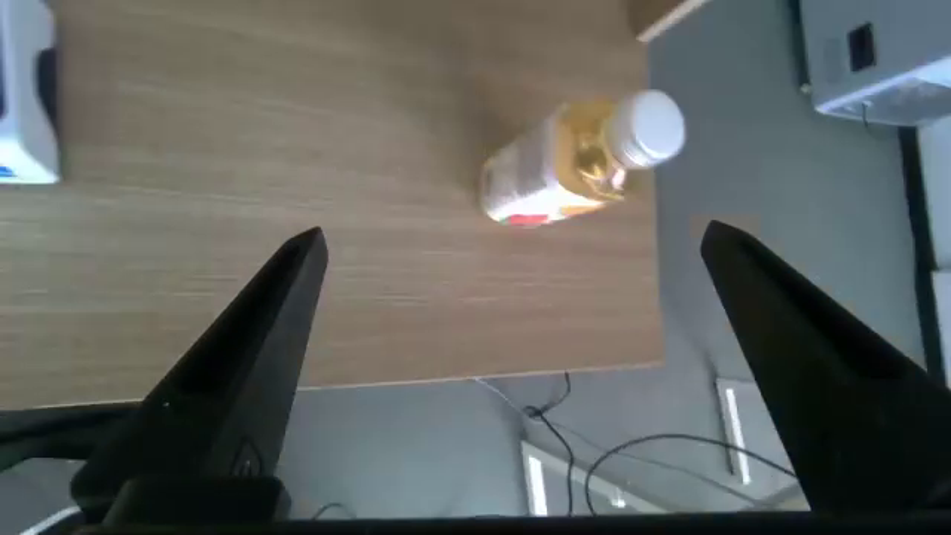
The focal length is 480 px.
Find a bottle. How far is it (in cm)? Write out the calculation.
Position in the image: (553, 179)
Edges: (564, 105), (598, 208)
Apparent size = √((598 − 564)² + (208 − 105)²) = 108 px
Physical size ≈ 6.9 cm
Distance from the camera = focal length × physical size / apparent size = 480 × 6.9 / 108 = 30.7 cm
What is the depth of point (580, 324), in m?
0.444
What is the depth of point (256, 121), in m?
0.348
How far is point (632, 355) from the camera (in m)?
0.464
